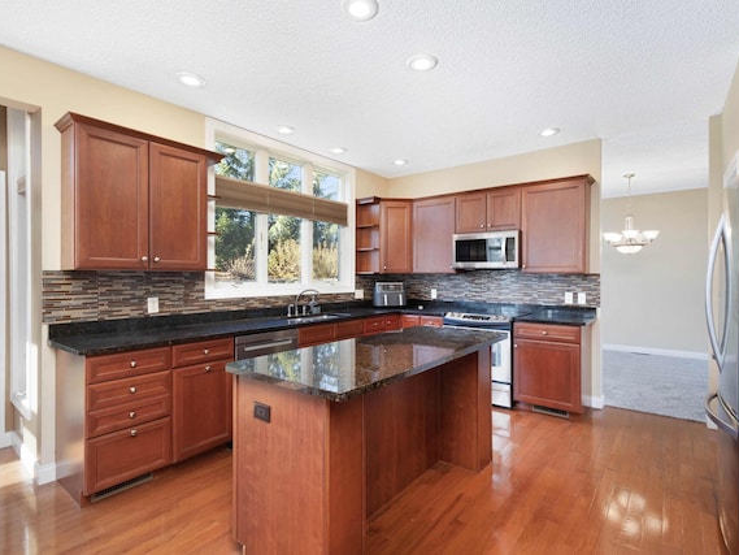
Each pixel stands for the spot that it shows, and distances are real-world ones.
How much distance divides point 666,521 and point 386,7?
10.1 feet

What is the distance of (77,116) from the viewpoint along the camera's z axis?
2.42 m

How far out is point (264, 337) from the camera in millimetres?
3156

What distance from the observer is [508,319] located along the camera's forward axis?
12.7 ft

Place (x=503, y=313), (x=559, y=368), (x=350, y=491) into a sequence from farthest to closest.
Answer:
(x=503, y=313), (x=559, y=368), (x=350, y=491)

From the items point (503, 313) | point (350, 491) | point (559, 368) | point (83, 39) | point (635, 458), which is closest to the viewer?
point (350, 491)

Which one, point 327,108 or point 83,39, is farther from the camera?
point 327,108

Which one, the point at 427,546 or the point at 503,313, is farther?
the point at 503,313

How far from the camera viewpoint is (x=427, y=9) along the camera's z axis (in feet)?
6.55

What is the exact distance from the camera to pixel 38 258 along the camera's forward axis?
2.59m

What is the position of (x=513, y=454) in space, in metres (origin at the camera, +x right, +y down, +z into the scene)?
(1.06, 1.30, 2.85)

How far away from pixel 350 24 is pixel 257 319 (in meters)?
2.61

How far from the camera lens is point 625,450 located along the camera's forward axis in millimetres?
2884

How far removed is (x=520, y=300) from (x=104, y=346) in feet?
12.7

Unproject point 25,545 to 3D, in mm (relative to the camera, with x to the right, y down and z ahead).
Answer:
(-1671, 1302, 1959)

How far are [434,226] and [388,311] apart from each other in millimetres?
1168

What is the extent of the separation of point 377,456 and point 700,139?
4.43 metres

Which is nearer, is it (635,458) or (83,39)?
(83,39)

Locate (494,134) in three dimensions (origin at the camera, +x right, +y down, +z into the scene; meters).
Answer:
(1.21, -1.39, 3.76)

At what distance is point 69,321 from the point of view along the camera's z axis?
103 inches

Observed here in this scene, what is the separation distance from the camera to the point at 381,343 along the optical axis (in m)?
2.28

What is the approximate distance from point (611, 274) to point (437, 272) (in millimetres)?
3993

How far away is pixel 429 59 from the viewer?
8.01 feet
